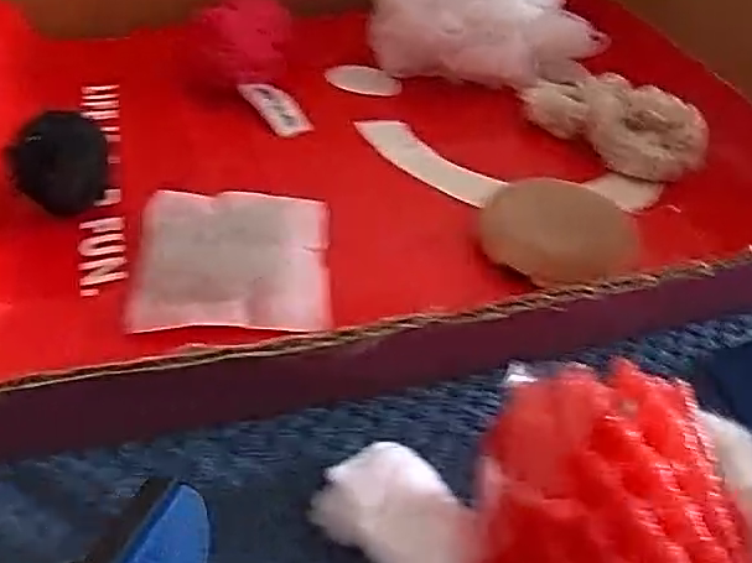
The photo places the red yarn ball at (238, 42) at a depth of 289 mm.
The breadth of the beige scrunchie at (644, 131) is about 34 mm.
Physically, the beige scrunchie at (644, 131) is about 80 mm in length.
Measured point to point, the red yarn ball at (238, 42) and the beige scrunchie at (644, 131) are 170 mm apart.
